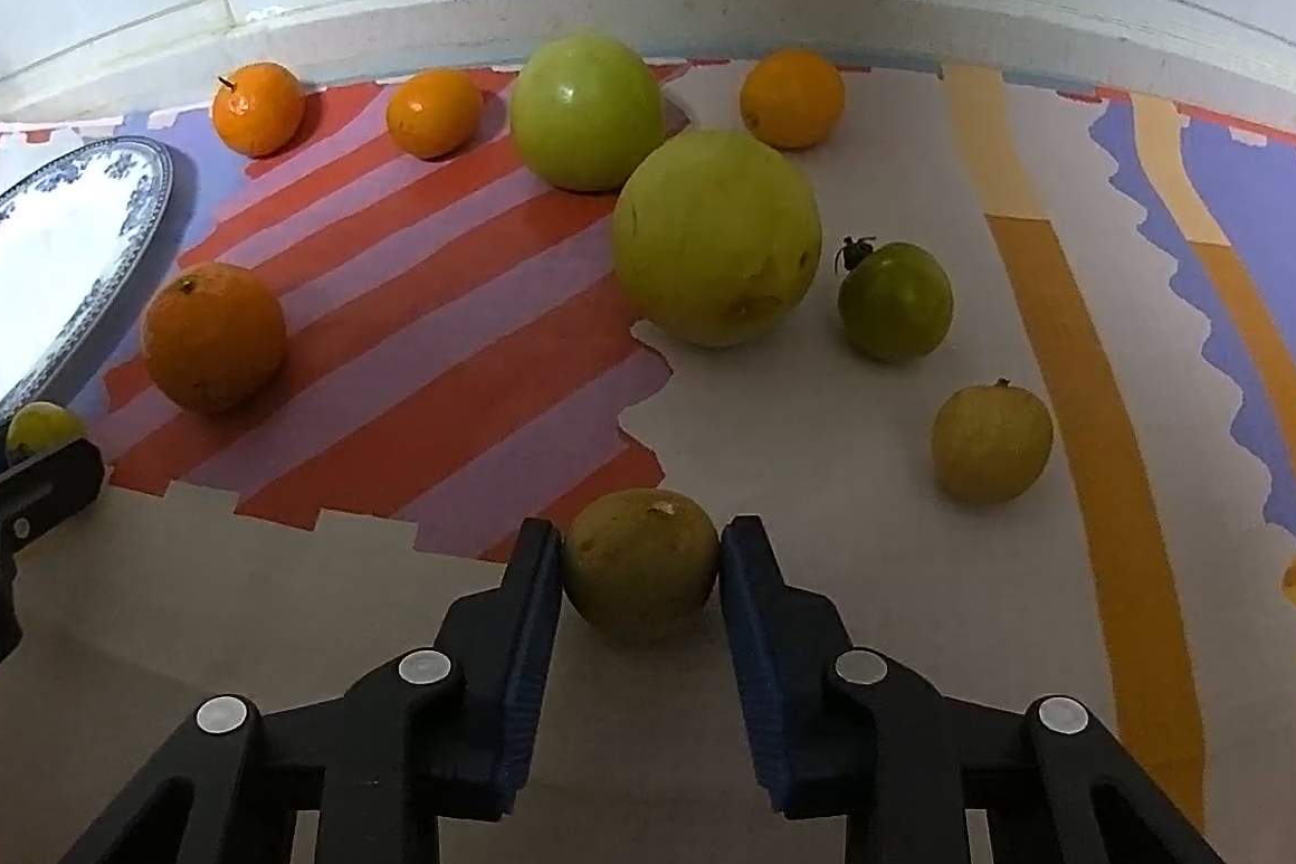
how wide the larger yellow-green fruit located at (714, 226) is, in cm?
about 4.8 centimetres
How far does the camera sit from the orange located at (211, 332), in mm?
about 149 millimetres
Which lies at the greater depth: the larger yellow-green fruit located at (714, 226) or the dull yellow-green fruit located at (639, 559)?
the larger yellow-green fruit
